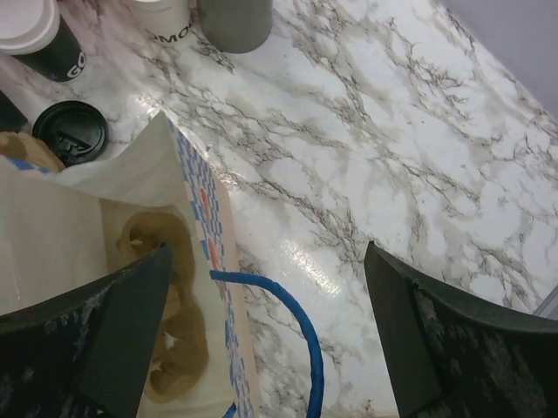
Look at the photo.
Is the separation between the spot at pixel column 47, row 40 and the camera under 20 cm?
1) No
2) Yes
1
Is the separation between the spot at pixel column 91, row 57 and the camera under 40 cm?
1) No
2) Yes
1
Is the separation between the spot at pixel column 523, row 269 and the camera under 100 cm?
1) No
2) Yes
2
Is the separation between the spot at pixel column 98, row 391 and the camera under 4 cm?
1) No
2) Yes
1
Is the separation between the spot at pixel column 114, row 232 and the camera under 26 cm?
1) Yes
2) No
2
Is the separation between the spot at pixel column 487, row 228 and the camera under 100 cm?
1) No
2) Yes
2
